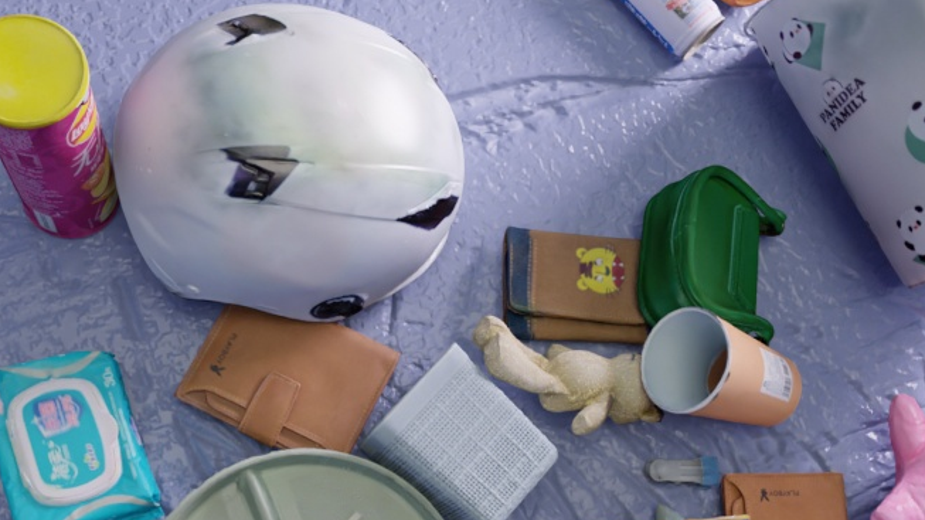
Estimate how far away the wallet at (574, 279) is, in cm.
101.7
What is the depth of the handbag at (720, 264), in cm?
102.1
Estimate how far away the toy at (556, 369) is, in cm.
96.0
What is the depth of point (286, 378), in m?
0.928
